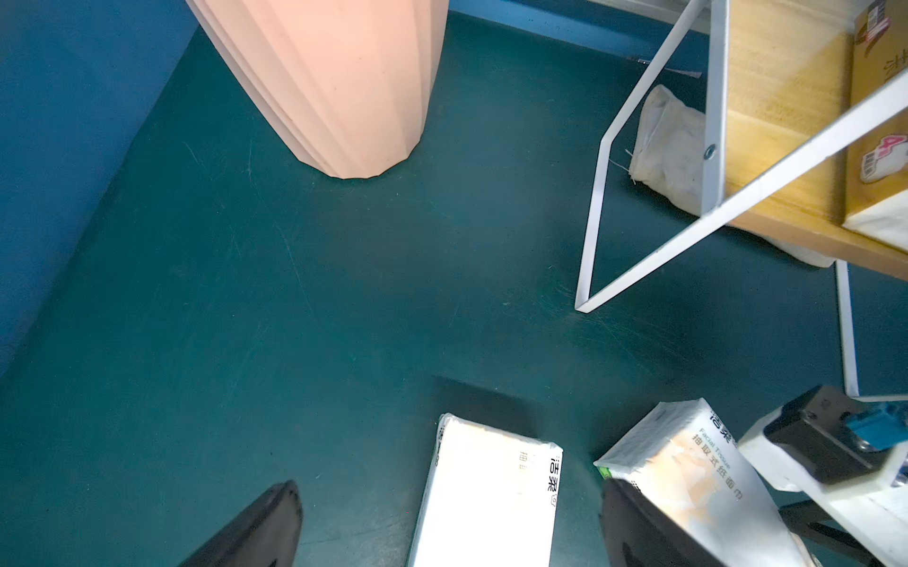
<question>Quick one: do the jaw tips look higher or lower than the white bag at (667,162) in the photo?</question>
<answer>In the photo, the jaw tips appear lower than the white bag at (667,162).</answer>
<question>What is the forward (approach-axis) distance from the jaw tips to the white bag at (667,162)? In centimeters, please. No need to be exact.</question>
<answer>Looks like 30 centimeters.</answer>
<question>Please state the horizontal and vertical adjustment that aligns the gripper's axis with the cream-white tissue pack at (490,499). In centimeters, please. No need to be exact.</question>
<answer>The gripper should go 3 centimeters to the right and 12 centimeters down.</answer>
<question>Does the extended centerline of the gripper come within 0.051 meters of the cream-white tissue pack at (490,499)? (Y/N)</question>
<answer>N</answer>
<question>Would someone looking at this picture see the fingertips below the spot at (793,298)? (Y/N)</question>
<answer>Y.</answer>
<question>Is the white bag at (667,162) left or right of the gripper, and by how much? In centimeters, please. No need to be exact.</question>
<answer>Around 23 centimeters to the right.</answer>
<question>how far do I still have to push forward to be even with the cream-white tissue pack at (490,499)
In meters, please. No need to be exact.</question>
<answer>About 0.07 meters.</answer>
